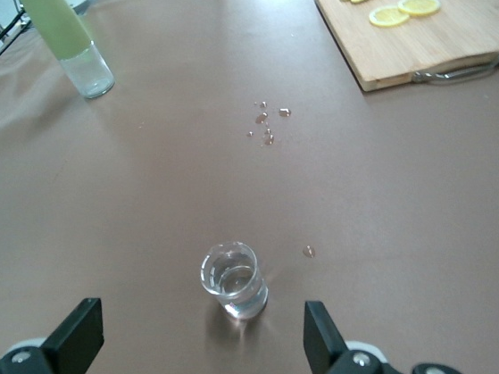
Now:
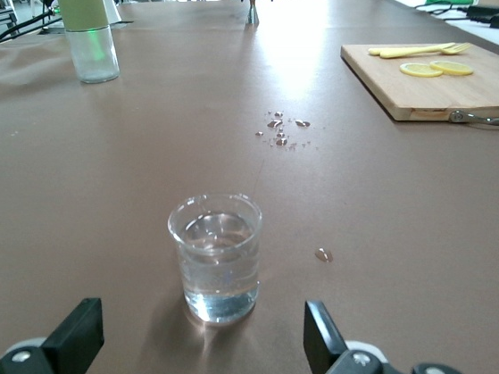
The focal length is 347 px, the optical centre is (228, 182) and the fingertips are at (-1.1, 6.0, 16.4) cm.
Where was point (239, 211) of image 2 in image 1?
[242, 250]
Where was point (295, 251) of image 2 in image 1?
[288, 250]
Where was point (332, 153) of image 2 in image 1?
[312, 143]
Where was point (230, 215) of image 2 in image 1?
[236, 251]
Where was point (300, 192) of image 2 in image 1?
[288, 193]
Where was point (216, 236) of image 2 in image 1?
[231, 269]
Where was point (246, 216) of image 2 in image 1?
[248, 252]
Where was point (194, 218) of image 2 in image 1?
[214, 258]
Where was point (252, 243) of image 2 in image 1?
[254, 276]
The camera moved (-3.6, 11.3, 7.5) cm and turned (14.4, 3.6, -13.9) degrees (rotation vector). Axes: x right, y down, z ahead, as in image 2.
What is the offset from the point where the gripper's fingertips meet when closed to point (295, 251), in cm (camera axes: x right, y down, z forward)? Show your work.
In image 1: (288, 250)
Lens distortion: small
Without the rotation = (288, 250) rotated by (-14.4, -3.6, 13.9) degrees = (240, 357)
Parallax in y = 357 - 251 = 106 px
Pixels from centre = 357 - 182 = 175 px
Depth = (focal length · move down - pixels from centre · move ahead) / parallax = (347 · 11.3 - 175 · 7.5) / 106 = (3921.1 - 1312.5) / 106 = 2608.6 / 106 = 24.6 cm
Right of the camera = (x - centre x) · depth / focal length = (295 - 228) · 24.6 / 347 = 4.7 cm
Down from the camera = (y - centre y) · depth / focal length = (251 - 182) · 24.6 / 347 = 4.9 cm
Offset = (right, down, depth) - fingertips = (4.7, 4.9, 24.6) - (-1.1, 6.0, 16.4) = (5.8, -1.1, 8.2) cm
Would the fingertips close on that exact spot? no
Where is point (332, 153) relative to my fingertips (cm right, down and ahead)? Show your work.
In image 1: (312, 143)
Lens distortion: small
Without the rotation = (312, 143) rotated by (-14.4, -3.6, 13.9) degrees = (286, 249)
Parallax in y = 249 - 153 = 96 px
Pixels from centre = 249 - 182 = 67 px
Depth = (focal length · move down - pixels from centre · move ahead) / parallax = (347 · 11.3 - 67 · 7.5) / 96 = (3921.1 - 502.5) / 96 = 3418.6 / 96 = 35.6 cm
Right of the camera = (x - centre x) · depth / focal length = (332 - 228) · 35.6 / 347 = 10.7 cm
Down from the camera = (y - centre y) · depth / focal length = (153 - 182) · 35.6 / 347 = -3.0 cm
Offset = (right, down, depth) - fingertips = (10.7, -3.0, 35.6) - (-1.1, 6.0, 16.4) = (11.8, -9.0, 19.2) cm
Would the fingertips close on that exact spot? no
